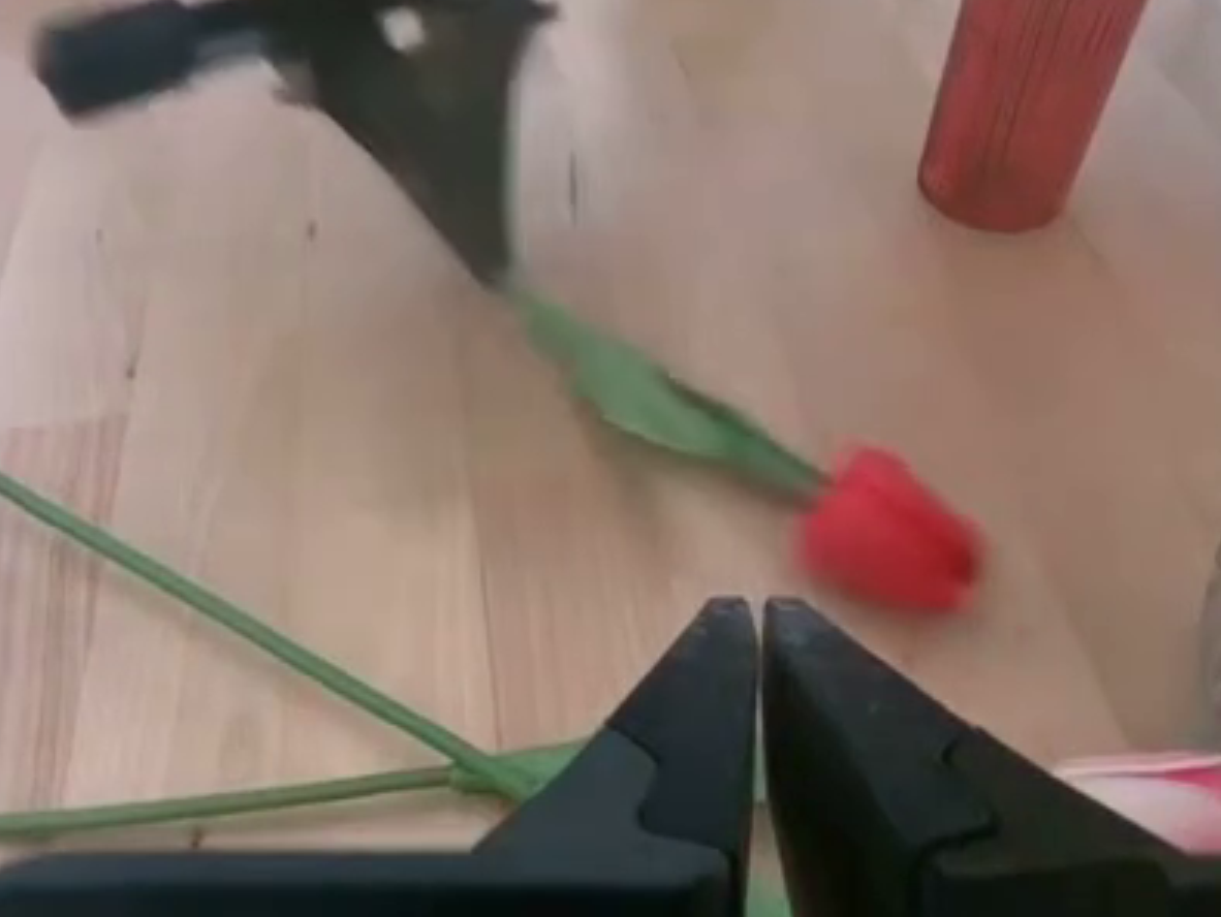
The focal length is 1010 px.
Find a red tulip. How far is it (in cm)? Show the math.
Location: (894, 549)
Endpoints: (819, 498), (974, 576)
Size in the image = sqrt((974 - 819)^2 + (576 - 498)^2) = 174 px
Physical size: about 4.2 cm
Distance = focal length * physical size / size in the image = 1010 * 4.2 / 174 = 24.4 cm
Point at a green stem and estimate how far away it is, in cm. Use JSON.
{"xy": [26, 500], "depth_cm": 25.9}
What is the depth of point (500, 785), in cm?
21.4
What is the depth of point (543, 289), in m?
0.314
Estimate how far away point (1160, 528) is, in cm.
26.4
